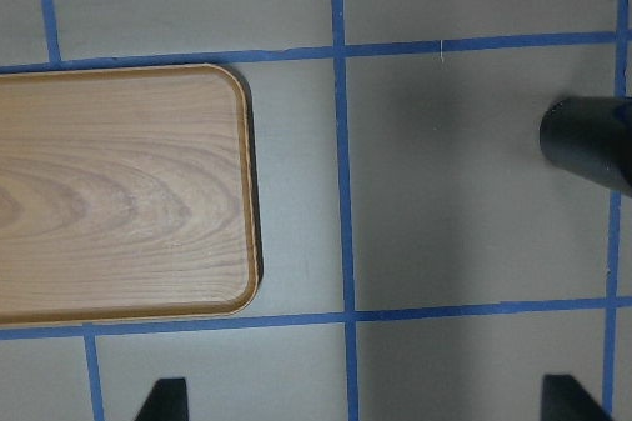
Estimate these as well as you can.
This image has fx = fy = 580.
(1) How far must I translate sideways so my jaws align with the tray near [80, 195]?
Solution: 22.2cm left
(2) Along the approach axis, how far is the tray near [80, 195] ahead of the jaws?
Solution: roughly 35.6cm
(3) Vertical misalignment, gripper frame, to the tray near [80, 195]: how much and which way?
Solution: 0.8cm up
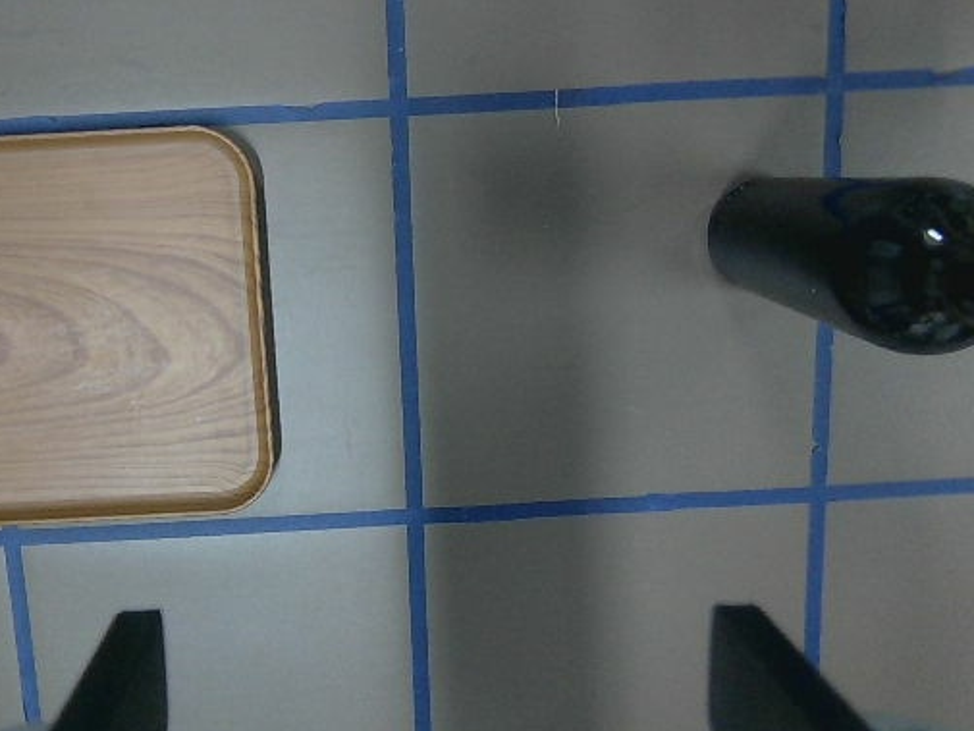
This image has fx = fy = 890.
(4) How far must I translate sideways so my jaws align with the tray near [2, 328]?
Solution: 21.9cm left
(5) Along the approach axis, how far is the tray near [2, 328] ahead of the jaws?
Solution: roughly 35.6cm
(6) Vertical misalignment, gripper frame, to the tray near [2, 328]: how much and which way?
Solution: 0.8cm up
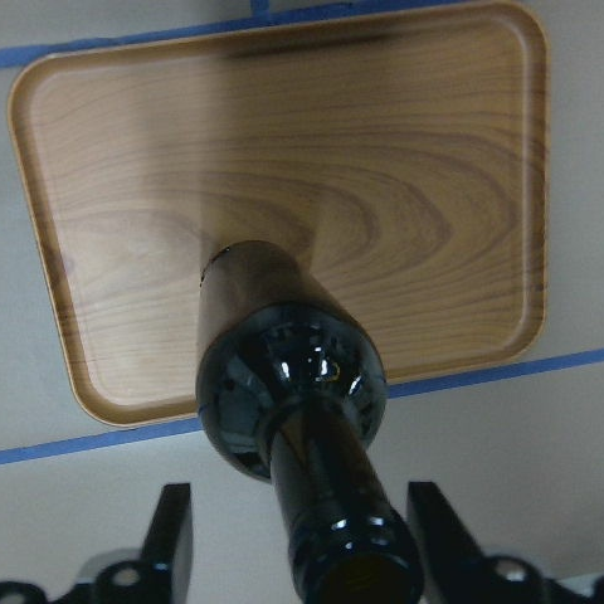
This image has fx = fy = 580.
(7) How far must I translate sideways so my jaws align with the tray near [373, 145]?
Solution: 6.0cm right
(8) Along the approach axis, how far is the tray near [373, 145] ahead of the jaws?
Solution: roughly 20.4cm
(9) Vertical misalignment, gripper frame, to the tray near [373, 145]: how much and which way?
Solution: 13.2cm up
